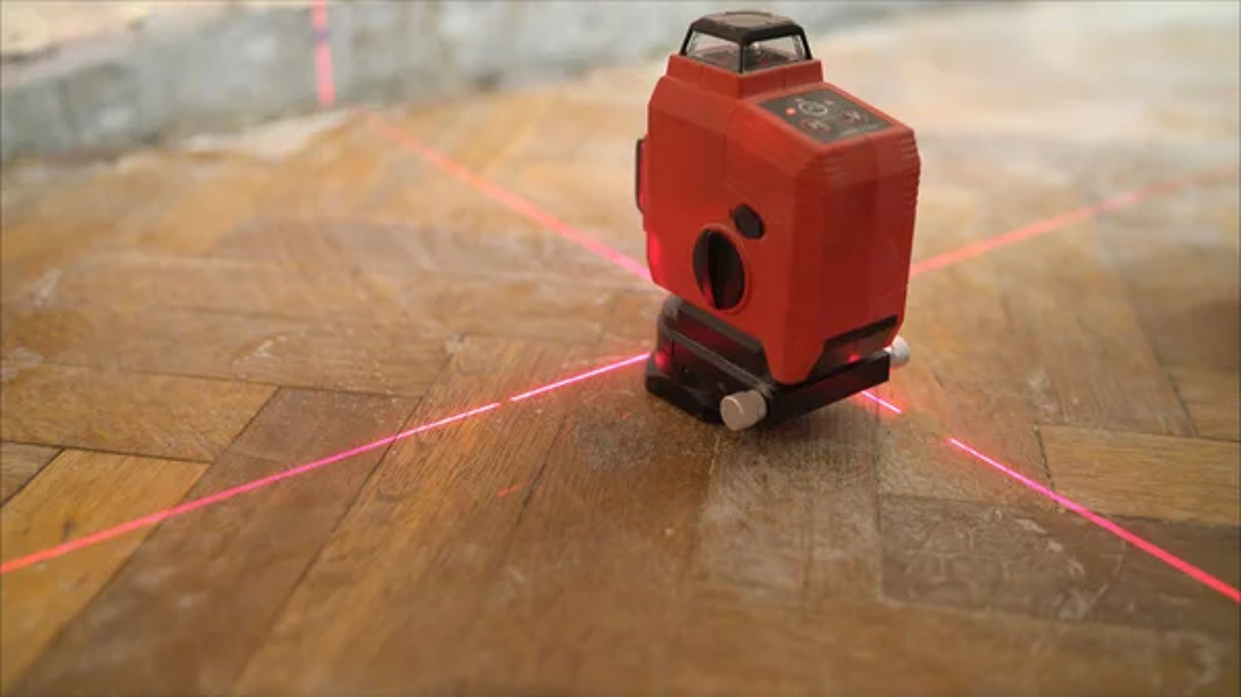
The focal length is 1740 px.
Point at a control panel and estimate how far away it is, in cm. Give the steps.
Location: (826, 116)
Edge pixels: (764, 104), (888, 125)
Apparent size = √((888 - 764)² + (125 - 104)²) = 126 px
Physical size ≈ 3.8 cm
Distance from the camera = focal length · physical size / apparent size = 1740 · 3.8 / 126 = 52.5 cm
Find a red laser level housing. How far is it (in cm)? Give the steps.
Location: (778, 195)
Edge pixels: (700, 21), (849, 360)
Apparent size = √((849 - 700)² + (360 - 21)²) = 370 px
Physical size ≈ 11.5 cm
Distance from the camera = focal length · physical size / apparent size = 1740 · 11.5 / 370 = 54.1 cm
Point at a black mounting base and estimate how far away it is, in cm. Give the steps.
Location: (739, 369)
Edge pixels: (652, 354), (886, 381)
Apparent size = √((886 - 652)² + (381 - 354)²) = 236 px
Physical size ≈ 7.8 cm
Distance from the camera = focal length · physical size / apparent size = 1740 · 7.8 / 236 = 57.5 cm
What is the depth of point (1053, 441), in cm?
58.6
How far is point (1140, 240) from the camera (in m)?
0.731
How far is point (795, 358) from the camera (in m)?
0.545
